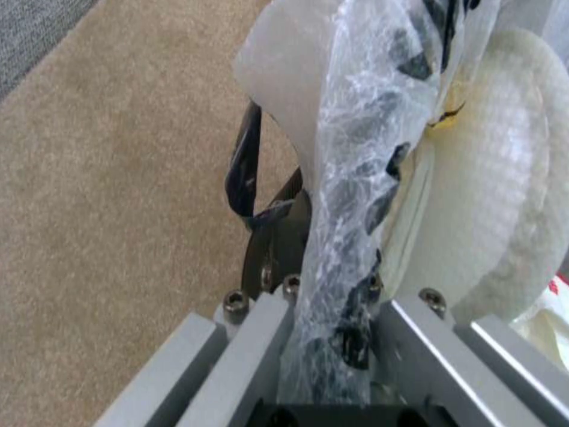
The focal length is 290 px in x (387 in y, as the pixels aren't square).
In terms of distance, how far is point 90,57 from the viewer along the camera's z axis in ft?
1.306

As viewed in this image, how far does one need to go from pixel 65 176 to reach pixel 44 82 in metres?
0.110

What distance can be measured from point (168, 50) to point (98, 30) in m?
0.097

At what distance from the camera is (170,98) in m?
0.409

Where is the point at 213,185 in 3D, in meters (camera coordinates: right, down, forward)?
(-0.093, -0.027, 0.385)

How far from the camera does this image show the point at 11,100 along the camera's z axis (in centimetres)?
35.3

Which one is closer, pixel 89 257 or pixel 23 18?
pixel 89 257

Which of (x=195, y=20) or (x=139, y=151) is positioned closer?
(x=139, y=151)

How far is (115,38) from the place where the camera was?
1.369ft

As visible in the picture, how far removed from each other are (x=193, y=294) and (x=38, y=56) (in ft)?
1.052

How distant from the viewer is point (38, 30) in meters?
0.398

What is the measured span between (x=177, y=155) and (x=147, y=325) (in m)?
0.165

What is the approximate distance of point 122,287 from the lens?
31.9 cm

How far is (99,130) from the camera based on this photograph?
368 millimetres

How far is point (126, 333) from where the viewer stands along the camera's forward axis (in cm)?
30.7

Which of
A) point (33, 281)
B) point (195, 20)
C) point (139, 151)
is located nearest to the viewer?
point (33, 281)

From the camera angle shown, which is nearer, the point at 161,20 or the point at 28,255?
the point at 28,255

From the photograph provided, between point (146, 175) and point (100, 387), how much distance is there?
18.3 centimetres

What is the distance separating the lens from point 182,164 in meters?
0.383

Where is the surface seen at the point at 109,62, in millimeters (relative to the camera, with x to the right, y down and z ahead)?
(-243, -157, 403)

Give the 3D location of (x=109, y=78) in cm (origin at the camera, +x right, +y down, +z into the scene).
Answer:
(-23.8, -13.7, 39.5)

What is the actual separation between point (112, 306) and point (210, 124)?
8.40 inches

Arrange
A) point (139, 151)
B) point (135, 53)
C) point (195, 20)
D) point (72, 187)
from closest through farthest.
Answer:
point (72, 187) → point (139, 151) → point (135, 53) → point (195, 20)
